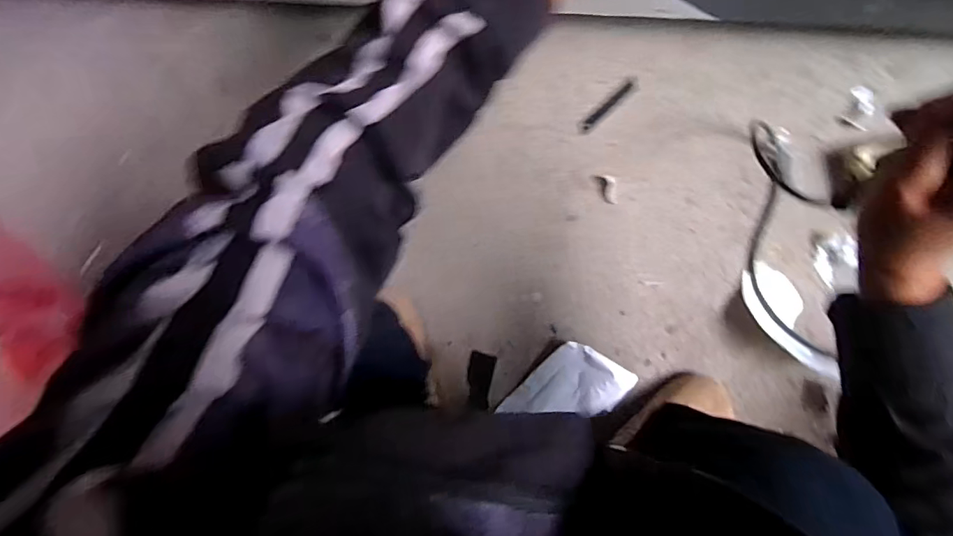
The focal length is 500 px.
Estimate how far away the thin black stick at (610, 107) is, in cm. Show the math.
Edges: (580, 132), (637, 79)
Real size ≈ 10.6 cm
Size in pixels = sqrt((637 - 580)^2 + (132 - 79)^2) = 78 px
Distance from the camera = focal length * real size / size in pixels = 500 * 10.6 / 78 = 67.9 cm
